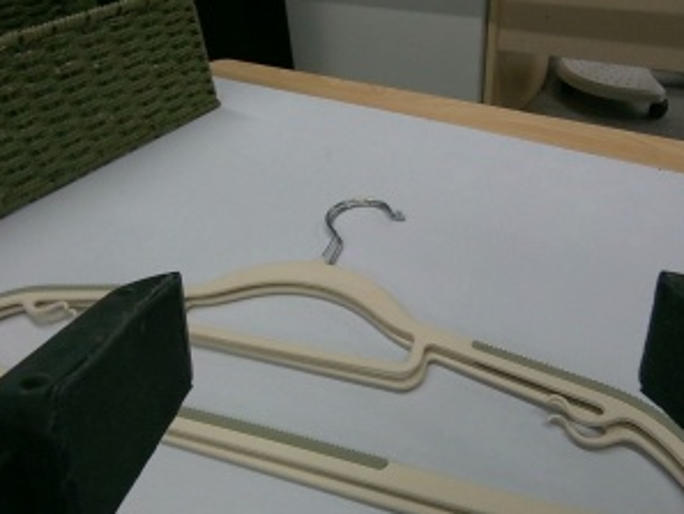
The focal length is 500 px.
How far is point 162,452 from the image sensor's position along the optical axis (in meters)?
0.233

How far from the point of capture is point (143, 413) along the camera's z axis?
77 millimetres

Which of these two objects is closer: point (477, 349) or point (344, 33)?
point (477, 349)

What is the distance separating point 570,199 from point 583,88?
1.616 metres

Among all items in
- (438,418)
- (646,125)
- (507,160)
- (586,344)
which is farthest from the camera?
(646,125)

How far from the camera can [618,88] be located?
1.623 m

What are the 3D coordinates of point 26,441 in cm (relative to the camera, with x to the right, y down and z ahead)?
(-3.7, 2.1, 6.0)

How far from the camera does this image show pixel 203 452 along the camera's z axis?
23.1 centimetres

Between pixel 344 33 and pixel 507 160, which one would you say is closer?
pixel 507 160

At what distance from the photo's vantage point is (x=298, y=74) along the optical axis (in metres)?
0.652

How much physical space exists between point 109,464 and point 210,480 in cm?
16.8

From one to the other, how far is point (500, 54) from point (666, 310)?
1.567m

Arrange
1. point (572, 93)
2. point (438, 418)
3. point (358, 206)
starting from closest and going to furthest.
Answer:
point (438, 418) → point (358, 206) → point (572, 93)

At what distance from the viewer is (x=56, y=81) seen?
0.412 meters

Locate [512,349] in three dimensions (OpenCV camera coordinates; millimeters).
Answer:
(88, 48, 254)

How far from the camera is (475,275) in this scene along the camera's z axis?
30.1cm

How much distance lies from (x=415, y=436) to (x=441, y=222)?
6.50 inches

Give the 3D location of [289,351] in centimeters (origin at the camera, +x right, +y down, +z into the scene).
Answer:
(-2.8, 5.0, 26.8)

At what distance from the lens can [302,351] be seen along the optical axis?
0.875 ft

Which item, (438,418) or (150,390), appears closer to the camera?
(150,390)

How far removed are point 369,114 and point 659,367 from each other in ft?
1.462

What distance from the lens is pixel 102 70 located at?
1.436 feet

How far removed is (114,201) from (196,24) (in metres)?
0.200
